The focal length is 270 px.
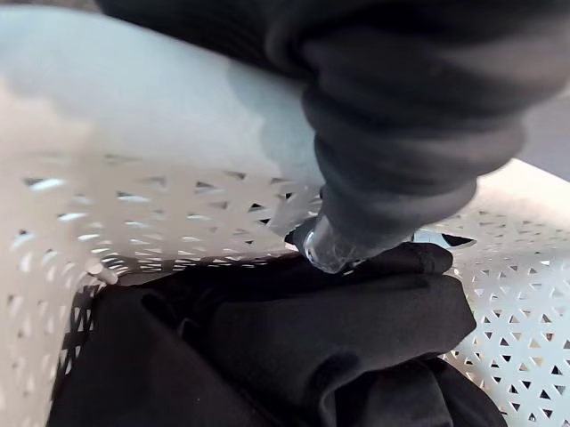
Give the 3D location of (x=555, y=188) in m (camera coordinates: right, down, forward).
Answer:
(0.100, -0.013, 0.102)

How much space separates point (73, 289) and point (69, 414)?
0.042 metres

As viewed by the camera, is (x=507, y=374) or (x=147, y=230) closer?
(x=147, y=230)

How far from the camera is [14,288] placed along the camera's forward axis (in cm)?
7.1

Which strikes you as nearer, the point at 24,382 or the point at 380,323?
the point at 24,382

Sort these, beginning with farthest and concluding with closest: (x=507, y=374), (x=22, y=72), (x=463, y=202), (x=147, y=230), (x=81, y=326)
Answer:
(x=507, y=374) → (x=81, y=326) → (x=147, y=230) → (x=463, y=202) → (x=22, y=72)

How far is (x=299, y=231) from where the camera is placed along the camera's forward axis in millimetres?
100

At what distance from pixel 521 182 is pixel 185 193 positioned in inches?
4.34

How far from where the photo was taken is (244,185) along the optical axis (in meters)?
0.068

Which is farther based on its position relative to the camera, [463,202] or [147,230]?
[147,230]

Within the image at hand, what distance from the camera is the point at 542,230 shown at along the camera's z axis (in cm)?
13.1

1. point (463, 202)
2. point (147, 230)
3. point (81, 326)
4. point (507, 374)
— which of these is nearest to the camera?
point (463, 202)

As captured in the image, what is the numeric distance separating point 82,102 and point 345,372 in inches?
4.49

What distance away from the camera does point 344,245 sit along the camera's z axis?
8.4 cm

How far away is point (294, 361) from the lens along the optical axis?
10.3 cm

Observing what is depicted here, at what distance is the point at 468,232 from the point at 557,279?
0.332 feet

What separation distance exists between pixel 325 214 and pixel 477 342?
20.5cm

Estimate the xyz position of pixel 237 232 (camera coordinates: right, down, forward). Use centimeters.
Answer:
(-2.0, 0.4, 10.0)

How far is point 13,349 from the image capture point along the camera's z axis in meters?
0.072

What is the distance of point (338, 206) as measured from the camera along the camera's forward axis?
0.230 feet

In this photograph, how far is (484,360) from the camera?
0.660 feet

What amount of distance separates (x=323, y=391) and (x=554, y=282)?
0.568 feet

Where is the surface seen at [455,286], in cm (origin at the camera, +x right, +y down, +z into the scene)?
(8.4, 3.3, 13.8)
